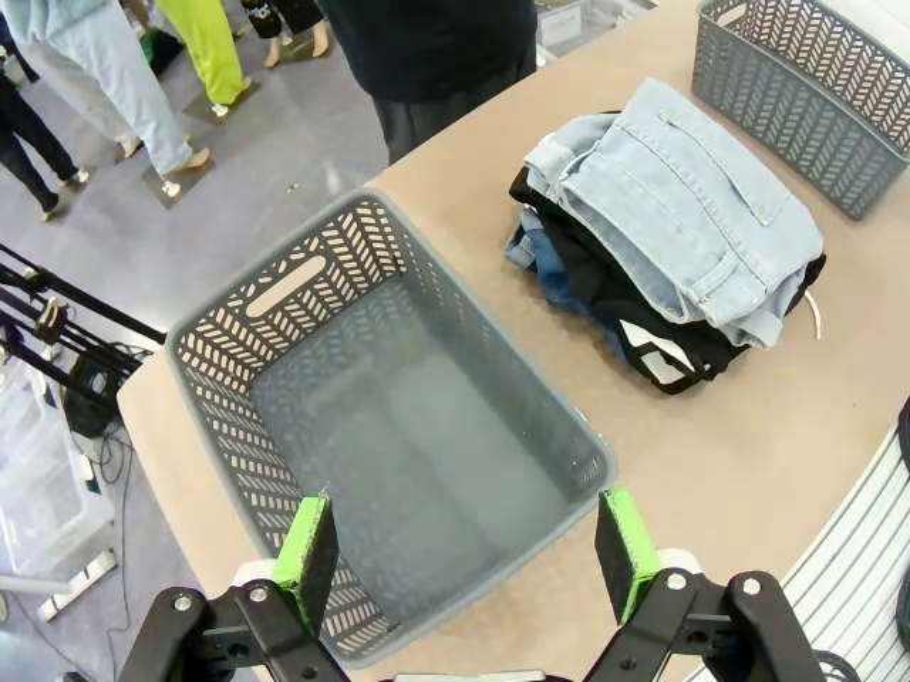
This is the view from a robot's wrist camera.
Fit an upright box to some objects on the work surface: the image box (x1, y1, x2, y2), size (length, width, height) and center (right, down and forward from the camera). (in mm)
- blue denim shorts: [525, 78, 823, 347]; [234, 172, 136]; [201, -96, 414] mm
- gray plastic basket: [168, 192, 614, 668]; [315, 228, 115]; [-63, 63, 405] mm

